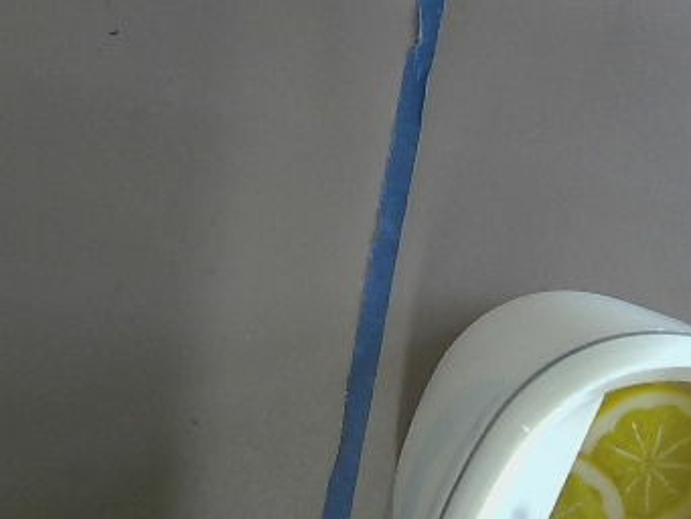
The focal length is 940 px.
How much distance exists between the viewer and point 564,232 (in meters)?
0.35

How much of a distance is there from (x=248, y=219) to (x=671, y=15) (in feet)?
0.58

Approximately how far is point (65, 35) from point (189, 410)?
14.5 cm

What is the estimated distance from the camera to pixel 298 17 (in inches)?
13.47

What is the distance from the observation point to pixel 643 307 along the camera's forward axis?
356 mm

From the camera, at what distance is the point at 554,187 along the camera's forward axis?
0.35m

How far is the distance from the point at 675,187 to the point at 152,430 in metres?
0.22

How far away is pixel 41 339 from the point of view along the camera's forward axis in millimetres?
355

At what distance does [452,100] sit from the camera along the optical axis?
346mm

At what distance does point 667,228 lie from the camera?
1.157 ft

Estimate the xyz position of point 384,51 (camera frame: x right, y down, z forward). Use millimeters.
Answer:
(14, -77, 344)

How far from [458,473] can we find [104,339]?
17.4 centimetres

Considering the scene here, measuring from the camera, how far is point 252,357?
357 millimetres

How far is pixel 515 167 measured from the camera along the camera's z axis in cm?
34.9

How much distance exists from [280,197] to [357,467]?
10.7 centimetres

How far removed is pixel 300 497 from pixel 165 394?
65 mm

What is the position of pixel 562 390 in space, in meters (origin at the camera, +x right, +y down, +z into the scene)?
(0.051, 0.031, 0.218)

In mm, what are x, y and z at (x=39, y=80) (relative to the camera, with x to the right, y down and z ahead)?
(-110, -65, 344)
